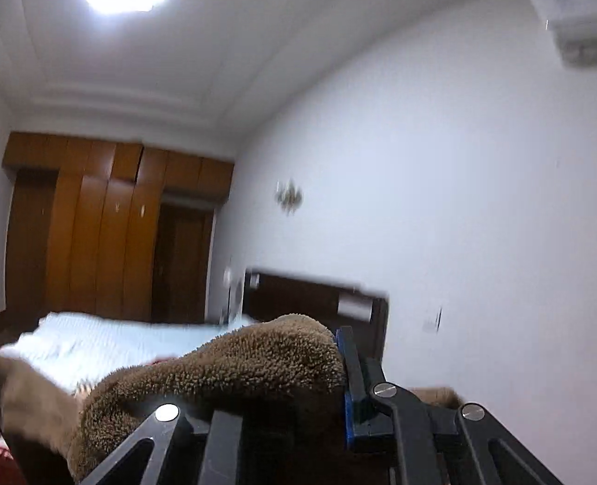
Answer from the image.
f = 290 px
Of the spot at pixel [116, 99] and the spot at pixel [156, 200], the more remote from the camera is the spot at pixel [156, 200].
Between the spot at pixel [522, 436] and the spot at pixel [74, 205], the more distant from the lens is the spot at pixel [74, 205].
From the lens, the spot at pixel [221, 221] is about 393 centimetres away.
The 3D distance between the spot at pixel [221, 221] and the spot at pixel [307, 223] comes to 226 centimetres.
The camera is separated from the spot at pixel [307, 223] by 199 centimetres.
